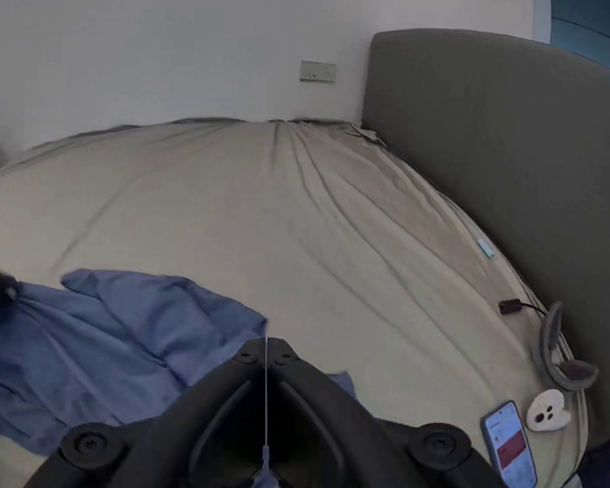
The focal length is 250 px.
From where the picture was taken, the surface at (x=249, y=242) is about 433 millimetres away.
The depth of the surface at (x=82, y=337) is 204 millimetres.
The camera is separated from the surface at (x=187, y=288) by 308 millimetres.
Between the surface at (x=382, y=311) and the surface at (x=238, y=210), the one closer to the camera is the surface at (x=382, y=311).
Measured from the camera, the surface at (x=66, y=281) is 283 millimetres away.
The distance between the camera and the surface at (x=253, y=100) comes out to 1052 millimetres.
